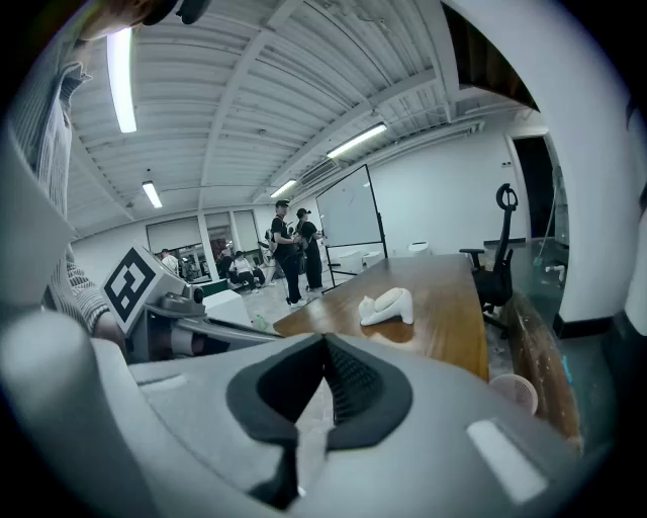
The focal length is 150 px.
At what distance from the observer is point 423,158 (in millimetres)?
2581

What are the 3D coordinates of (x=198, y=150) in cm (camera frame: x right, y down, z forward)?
(-213.3, -181.9, 181.0)

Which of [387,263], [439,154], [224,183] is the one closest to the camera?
[387,263]

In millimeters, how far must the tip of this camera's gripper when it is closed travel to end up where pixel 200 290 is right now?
155

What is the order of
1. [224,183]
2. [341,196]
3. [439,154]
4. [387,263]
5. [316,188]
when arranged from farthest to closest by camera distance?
[316,188] > [224,183] > [439,154] > [341,196] > [387,263]

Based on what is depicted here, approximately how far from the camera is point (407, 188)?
116.81 inches

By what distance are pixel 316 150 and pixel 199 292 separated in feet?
11.75

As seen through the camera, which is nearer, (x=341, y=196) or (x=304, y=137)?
(x=341, y=196)

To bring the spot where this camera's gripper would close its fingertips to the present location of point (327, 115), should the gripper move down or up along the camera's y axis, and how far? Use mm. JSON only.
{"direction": "up", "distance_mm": 2364}

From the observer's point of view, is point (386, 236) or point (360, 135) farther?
point (386, 236)

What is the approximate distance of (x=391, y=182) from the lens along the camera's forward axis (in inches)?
125.03

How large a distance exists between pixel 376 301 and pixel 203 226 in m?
5.24

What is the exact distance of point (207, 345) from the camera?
3.88 inches

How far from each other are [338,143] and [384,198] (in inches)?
64.59

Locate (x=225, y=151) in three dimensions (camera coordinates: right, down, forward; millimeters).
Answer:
(-1777, -1914, 2123)

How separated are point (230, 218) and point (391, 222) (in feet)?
15.08

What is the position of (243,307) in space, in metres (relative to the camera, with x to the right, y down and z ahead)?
(-0.978, 0.586, 1.651)

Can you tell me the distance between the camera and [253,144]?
7.305 feet

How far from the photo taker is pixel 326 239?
8.373 ft

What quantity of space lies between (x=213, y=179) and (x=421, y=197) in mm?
4605

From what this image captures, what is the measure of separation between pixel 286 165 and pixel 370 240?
8.975 ft

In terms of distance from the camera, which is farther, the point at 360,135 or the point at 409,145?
the point at 409,145

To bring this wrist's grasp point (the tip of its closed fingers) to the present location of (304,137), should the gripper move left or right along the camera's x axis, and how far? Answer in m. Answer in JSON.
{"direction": "left", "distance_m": 0.377}

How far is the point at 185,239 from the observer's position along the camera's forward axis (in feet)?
11.82

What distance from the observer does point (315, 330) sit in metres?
0.44

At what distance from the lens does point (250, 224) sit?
180.88 inches

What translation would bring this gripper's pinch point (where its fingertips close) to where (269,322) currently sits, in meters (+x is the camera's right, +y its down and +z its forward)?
(-0.832, 0.915, 2.020)
